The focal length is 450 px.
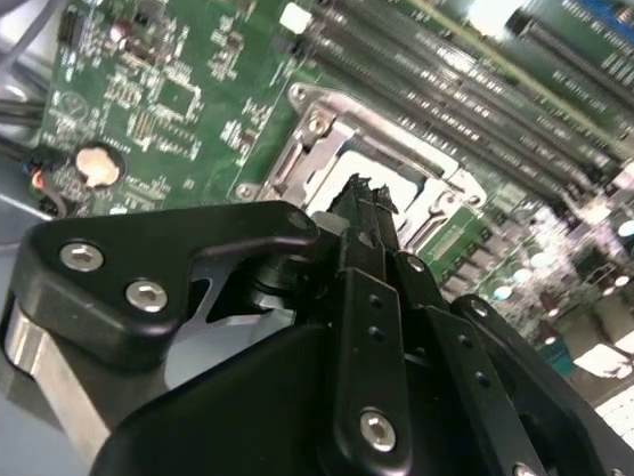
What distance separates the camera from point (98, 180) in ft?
0.717

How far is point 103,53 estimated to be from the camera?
0.188 metres

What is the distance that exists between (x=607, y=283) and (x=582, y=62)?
114mm

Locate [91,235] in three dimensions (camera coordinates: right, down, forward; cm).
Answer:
(-3.8, 0.0, 7.6)

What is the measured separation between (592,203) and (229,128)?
0.160 metres

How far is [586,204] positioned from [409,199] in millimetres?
75

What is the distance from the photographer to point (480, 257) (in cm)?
22.2

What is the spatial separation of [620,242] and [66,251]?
0.236 m

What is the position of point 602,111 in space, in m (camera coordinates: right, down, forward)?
(0.117, -0.052, 0.179)

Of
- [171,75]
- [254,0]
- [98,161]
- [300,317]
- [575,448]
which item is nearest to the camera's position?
[575,448]

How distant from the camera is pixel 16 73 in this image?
0.213m

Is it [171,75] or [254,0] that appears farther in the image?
[171,75]

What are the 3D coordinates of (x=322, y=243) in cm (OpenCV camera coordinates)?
(0.1, 0.1, 11.7)

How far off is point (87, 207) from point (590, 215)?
9.43 inches

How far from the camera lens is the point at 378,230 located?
13.4cm

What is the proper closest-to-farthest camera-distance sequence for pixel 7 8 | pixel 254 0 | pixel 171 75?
pixel 7 8 < pixel 254 0 < pixel 171 75

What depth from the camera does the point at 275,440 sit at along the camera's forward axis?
0.206 feet

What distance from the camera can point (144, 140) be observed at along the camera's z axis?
8.27 inches

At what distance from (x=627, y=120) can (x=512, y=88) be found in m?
0.050

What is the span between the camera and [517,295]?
0.790 ft

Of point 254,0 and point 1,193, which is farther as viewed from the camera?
point 1,193

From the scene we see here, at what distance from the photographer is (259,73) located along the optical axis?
186mm

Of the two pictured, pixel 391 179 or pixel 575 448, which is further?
pixel 391 179
